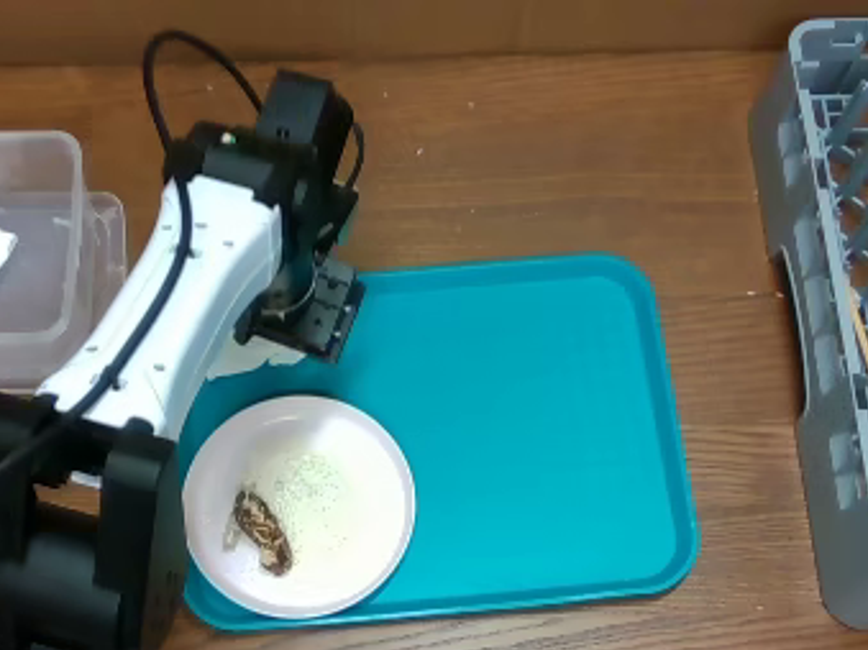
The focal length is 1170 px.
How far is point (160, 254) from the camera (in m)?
0.600
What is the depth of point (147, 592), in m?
0.535
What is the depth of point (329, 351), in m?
0.842
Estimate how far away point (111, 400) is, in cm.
53.7
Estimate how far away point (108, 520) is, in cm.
52.3
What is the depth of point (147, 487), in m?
0.512
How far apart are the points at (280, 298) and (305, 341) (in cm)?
5.5
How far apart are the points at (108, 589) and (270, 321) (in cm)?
33.0
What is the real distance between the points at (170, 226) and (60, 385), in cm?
12.1
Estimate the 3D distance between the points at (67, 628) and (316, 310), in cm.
34.5
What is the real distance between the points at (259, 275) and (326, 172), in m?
0.137
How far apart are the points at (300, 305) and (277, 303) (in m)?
0.028
